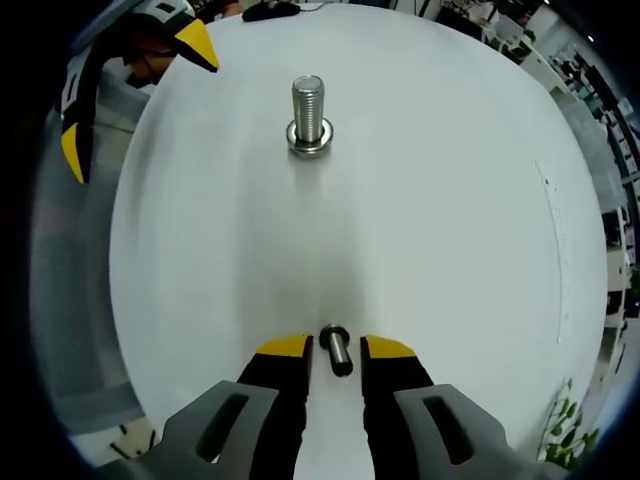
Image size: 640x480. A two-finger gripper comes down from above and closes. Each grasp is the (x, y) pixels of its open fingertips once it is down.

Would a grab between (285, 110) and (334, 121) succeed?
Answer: Yes

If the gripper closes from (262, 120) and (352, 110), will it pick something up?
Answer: Yes

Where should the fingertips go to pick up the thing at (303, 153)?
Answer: [[278, 119], [338, 117]]

